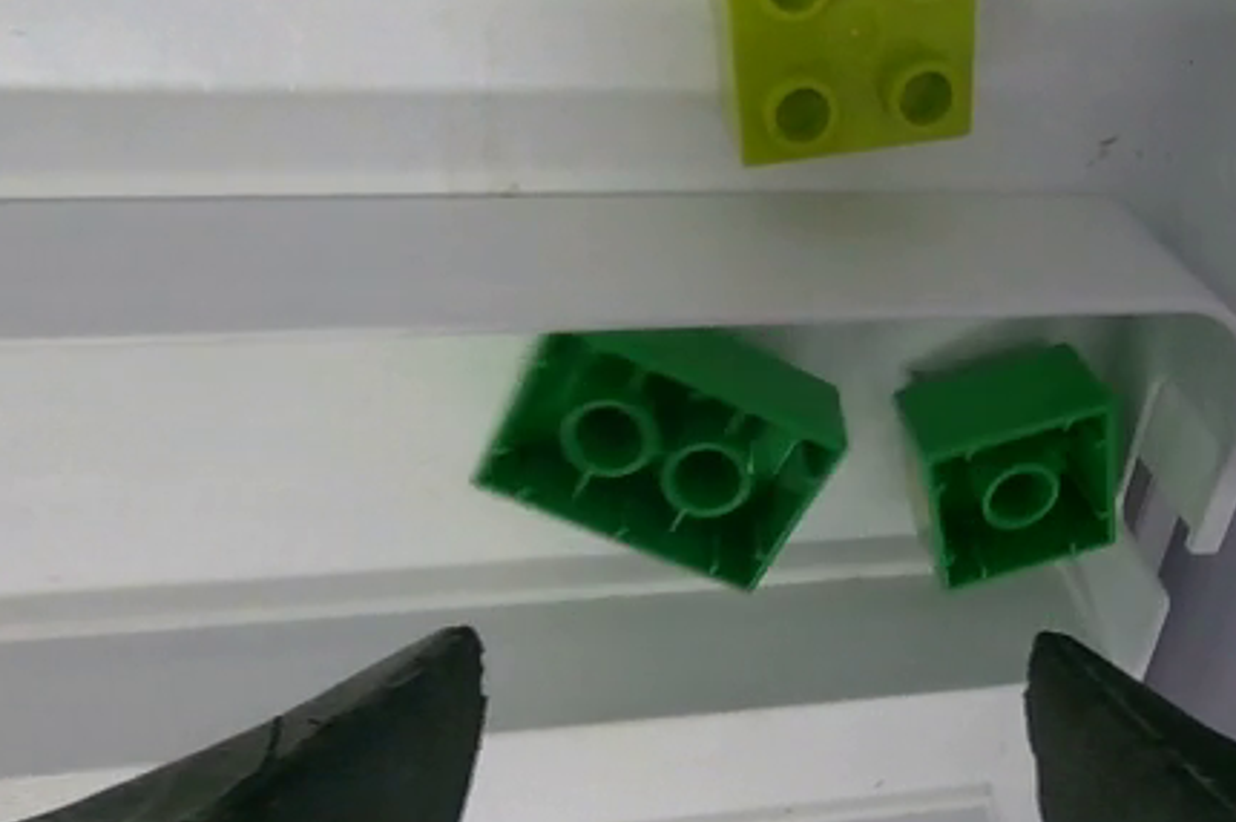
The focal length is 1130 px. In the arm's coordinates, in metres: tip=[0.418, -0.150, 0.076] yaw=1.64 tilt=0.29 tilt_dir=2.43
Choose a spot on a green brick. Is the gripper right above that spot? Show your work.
Green brick: pixel (688, 446)
Going straight down, the gripper lands at: (716, 513)
Offset right in the picture: about -0.003 m
Offset up in the picture: about 0.013 m
Picture right, in the arm's axes = (cos(yaw), sin(yaw)) = (cos(1.64), sin(1.64)) = (-0.069, 0.998)
Picture up, in the arm's axes = (-sin(yaw), cos(yaw)) = (-0.998, -0.069)
Move = offset right * picture right + offset up * picture up = -0.003 * (-0.069, 0.998) + 0.013 * (-0.998, -0.069) = (-0.013, -0.004) m
New position = tip + move = (0.418, -0.150) + (-0.013, -0.004) = (0.405, -0.154) m
Distance to move = sqrt((-0.013)^2 + (-0.004)^2) = 0.014 m
Lined up (within 0.02 m)? 0.014 < 0.02, so yes
